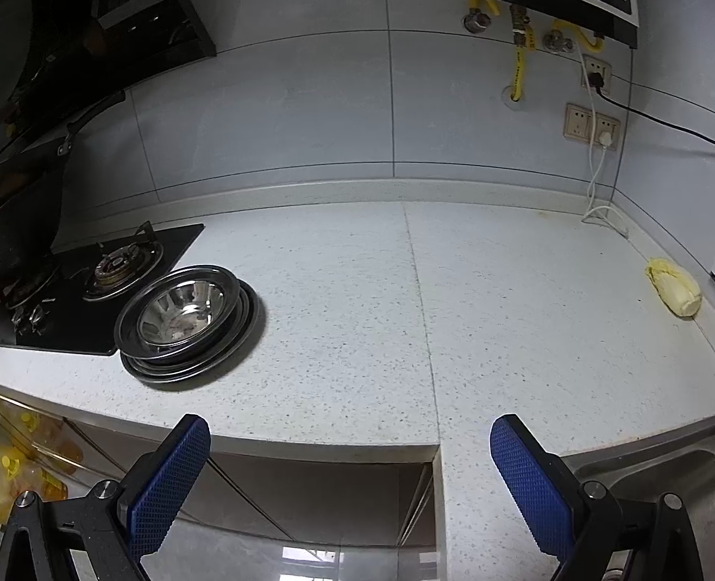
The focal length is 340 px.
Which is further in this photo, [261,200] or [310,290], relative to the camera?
[261,200]

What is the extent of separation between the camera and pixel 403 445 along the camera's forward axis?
26.9cm

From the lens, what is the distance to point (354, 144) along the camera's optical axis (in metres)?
0.630

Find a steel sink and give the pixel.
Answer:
(692, 488)

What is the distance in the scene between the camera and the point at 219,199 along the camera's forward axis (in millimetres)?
687

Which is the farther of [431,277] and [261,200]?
[261,200]

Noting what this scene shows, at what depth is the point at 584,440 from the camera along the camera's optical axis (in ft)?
0.809

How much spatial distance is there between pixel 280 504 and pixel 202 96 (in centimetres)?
79.7

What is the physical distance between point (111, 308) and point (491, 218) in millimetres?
723

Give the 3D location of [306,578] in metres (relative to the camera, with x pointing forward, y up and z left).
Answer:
(0.670, -0.806, 0.137)

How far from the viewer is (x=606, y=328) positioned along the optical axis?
1.204 ft

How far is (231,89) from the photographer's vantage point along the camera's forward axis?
54.9 centimetres

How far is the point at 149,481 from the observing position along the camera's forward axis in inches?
2.47

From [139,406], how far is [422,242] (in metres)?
0.478

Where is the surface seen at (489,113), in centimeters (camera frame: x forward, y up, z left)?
(57.0, 36.4, -26.7)

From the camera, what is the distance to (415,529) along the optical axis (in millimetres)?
527

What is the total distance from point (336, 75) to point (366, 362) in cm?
52.9

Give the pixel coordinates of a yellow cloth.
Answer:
(673, 287)

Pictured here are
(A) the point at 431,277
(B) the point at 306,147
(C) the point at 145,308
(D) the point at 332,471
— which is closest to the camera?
(D) the point at 332,471
